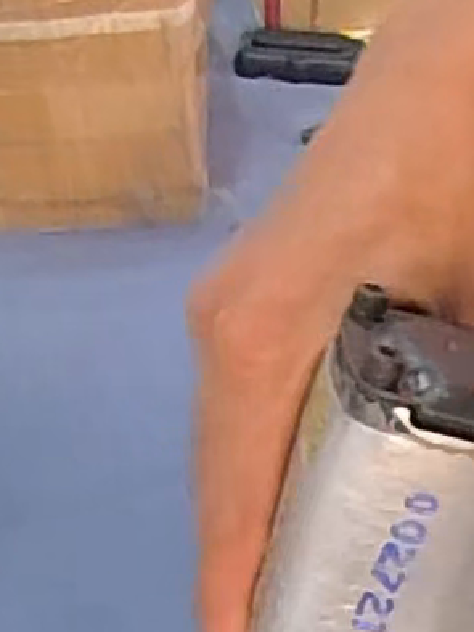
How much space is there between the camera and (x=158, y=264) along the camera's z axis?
0.772 m

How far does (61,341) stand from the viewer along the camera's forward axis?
2.399ft

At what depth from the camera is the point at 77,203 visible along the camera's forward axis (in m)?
0.794

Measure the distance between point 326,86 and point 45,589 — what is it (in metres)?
0.525

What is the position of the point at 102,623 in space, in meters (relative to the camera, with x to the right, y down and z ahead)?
(-0.069, 0.157, 0.577)

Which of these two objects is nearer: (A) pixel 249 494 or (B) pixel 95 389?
(A) pixel 249 494

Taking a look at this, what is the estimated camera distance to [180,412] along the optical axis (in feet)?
2.225

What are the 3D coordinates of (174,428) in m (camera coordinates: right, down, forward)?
(-0.037, 0.066, 0.669)

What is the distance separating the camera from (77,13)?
701mm

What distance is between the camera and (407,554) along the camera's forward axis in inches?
9.25

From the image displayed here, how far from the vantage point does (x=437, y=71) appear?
0.284 m

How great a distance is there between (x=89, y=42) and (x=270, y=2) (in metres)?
0.341

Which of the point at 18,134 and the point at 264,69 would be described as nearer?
the point at 18,134

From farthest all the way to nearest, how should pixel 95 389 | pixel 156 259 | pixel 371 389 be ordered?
1. pixel 156 259
2. pixel 95 389
3. pixel 371 389

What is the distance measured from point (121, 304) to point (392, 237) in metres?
0.495

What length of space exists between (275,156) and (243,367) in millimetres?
645

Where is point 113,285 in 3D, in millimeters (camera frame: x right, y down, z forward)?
(-82, -20, 760)

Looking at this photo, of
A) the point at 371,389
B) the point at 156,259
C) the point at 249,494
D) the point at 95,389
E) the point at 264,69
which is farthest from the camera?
the point at 264,69

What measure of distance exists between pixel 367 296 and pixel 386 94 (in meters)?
0.064

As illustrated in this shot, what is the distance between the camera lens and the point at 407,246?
265mm

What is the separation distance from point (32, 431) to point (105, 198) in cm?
19.7

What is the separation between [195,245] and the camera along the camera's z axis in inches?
31.00

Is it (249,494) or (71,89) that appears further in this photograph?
(71,89)
